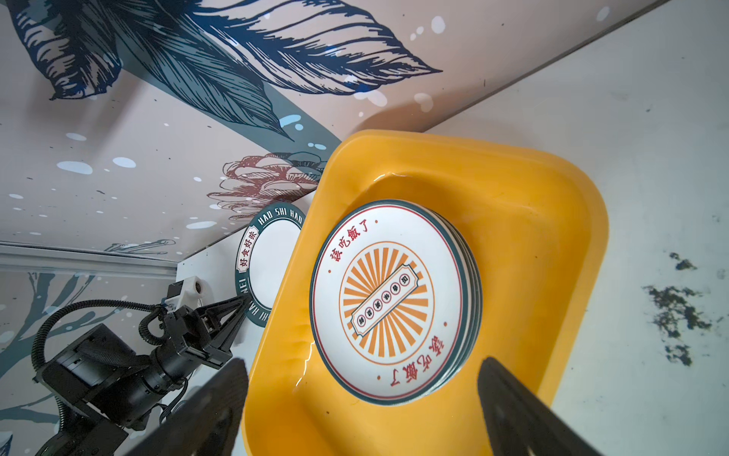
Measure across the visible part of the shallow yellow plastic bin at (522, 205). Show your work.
True size ≈ 25.4 cm
Opposite edges: (288, 266), (566, 362)
Apparent size = √((566 - 288)² + (362 - 266)²) = 294 px
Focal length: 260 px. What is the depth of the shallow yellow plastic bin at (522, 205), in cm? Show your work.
Depth = focal length · true size / apparent size = 260 · 25.4 / 294 = 22.5 cm
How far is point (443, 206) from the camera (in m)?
0.28
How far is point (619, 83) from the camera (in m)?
0.21
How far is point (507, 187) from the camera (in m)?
0.23
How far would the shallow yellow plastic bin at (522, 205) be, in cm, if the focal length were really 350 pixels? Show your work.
Depth = focal length · true size / apparent size = 350 · 25.4 / 294 = 30.2 cm
